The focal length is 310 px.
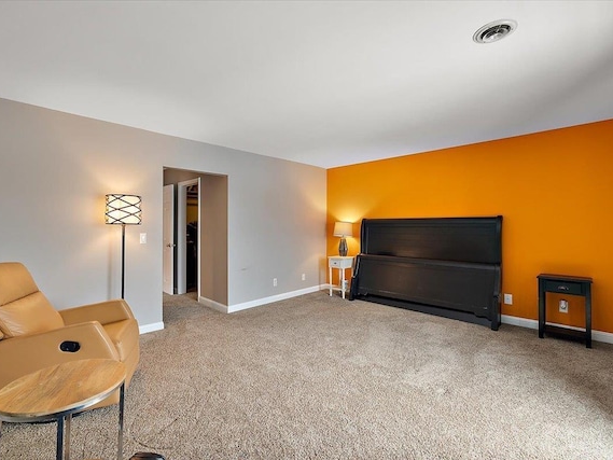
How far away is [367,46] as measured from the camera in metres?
1.92

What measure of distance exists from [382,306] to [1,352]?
4125 mm

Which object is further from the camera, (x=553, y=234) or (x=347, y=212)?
(x=347, y=212)

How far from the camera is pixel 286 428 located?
1.79 metres

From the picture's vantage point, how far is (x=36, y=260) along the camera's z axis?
2729 millimetres

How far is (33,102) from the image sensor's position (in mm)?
2672

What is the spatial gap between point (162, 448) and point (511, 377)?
8.24ft

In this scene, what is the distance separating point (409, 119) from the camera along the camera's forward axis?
3.19 m

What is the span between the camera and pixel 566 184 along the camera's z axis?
357 centimetres

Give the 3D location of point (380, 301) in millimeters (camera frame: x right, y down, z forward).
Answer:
(1129, 1086, 4764)

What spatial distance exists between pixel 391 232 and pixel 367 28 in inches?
136

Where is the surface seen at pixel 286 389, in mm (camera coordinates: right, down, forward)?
(-150, 1147, 2218)

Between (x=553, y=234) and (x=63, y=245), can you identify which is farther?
(x=553, y=234)

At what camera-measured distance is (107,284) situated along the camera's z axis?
10.4ft

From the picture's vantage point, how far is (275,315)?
13.5ft

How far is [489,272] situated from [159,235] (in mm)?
3974

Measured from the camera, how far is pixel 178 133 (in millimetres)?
3561

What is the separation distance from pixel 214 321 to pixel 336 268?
2.61 m

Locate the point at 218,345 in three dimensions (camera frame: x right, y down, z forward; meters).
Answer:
(-0.88, 1.15, 3.05)

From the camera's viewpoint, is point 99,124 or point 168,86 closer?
point 168,86

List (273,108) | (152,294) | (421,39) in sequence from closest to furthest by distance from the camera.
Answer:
1. (421,39)
2. (273,108)
3. (152,294)

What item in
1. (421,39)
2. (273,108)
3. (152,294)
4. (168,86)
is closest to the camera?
(421,39)

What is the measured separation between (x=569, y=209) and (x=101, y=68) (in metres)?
4.67
